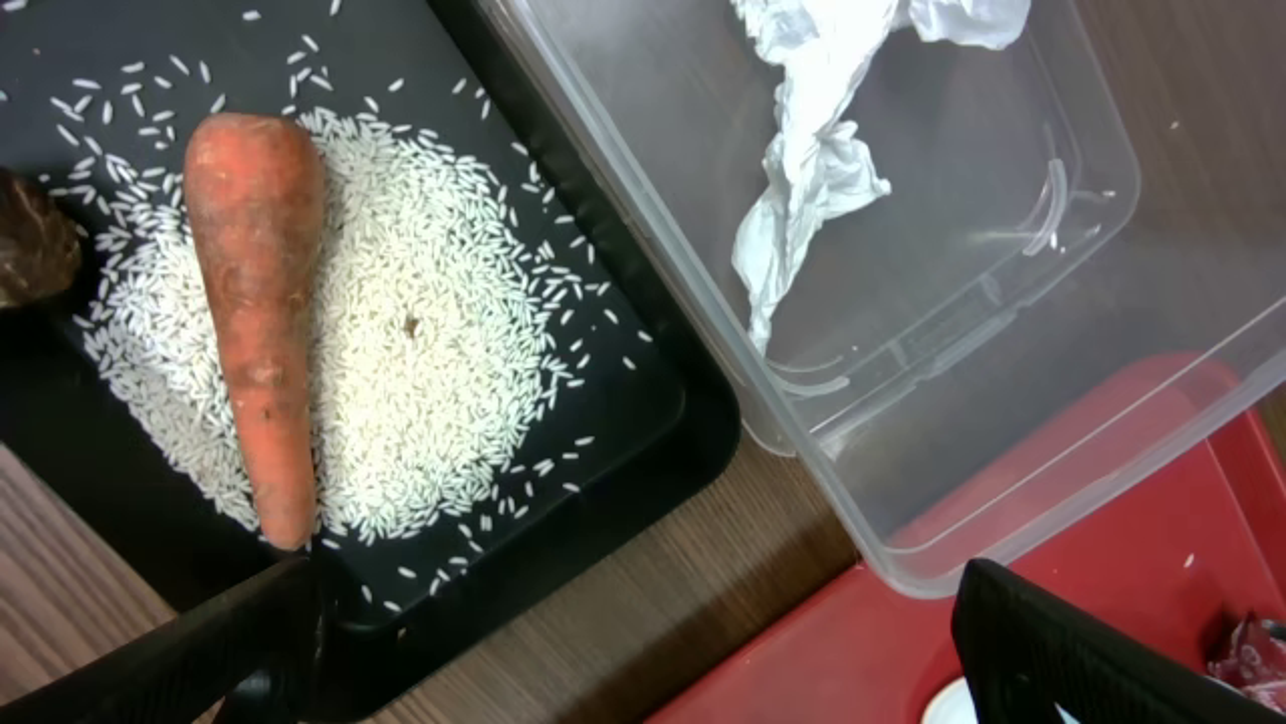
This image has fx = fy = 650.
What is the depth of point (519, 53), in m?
0.220
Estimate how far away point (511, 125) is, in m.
0.227
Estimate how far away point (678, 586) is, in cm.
27.6
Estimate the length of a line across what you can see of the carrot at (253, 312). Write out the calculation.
Actual size ≈ 12.4 cm
Edge pixels: (253, 117), (253, 497)
Size in the image = 497 − 117 = 380 px
